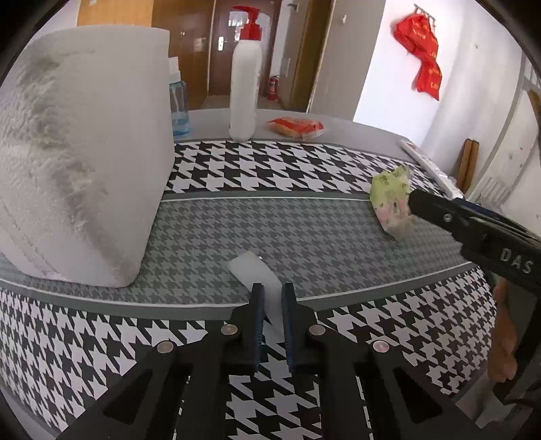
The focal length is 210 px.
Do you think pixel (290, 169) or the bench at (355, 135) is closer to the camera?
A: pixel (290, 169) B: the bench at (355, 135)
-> A
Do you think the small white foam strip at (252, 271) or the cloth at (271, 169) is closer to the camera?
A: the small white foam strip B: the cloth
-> A
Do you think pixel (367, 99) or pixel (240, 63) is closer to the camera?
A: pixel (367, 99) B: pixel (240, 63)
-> B
